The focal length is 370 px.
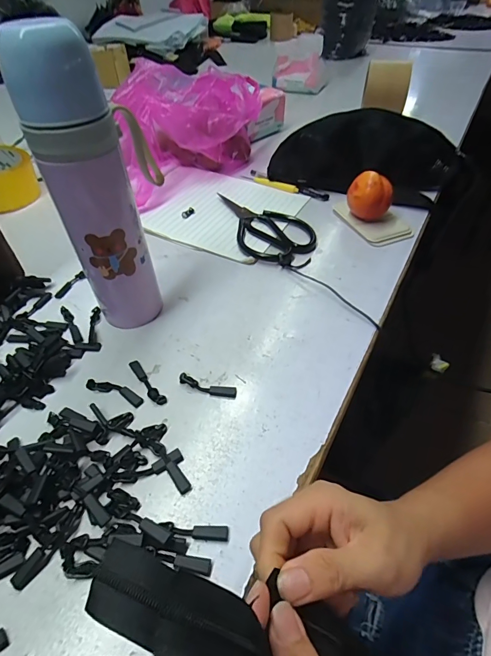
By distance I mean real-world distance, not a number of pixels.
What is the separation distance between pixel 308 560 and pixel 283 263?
1.043 ft

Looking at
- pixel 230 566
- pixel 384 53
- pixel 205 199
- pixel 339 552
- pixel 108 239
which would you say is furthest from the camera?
pixel 384 53

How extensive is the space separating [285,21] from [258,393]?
5.196 ft

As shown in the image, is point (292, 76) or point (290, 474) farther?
point (292, 76)

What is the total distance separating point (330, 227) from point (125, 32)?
1087 mm

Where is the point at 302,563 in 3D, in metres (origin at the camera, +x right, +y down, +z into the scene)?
(0.029, 0.122, 0.190)

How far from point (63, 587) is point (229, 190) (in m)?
0.506

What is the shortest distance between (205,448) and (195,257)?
255 mm

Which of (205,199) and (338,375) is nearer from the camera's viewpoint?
(338,375)

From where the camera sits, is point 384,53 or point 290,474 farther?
point 384,53

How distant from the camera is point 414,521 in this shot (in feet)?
0.712

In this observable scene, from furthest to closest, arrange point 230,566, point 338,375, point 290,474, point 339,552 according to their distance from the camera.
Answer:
point 338,375 → point 290,474 → point 230,566 → point 339,552

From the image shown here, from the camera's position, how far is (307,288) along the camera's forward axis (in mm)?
417

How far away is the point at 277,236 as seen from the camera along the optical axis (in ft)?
1.578

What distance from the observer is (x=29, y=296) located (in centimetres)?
42.1

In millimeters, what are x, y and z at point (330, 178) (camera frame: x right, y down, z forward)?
(129, -226, 555)

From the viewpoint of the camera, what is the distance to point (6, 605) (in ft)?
0.747

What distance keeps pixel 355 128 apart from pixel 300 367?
0.385 meters

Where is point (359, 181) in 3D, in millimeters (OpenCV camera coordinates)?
(144, -185, 464)

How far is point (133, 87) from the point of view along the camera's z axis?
1.697 ft

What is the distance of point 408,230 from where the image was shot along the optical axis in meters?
0.482

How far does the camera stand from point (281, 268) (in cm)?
43.9

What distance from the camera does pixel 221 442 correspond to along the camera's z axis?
29.7 centimetres
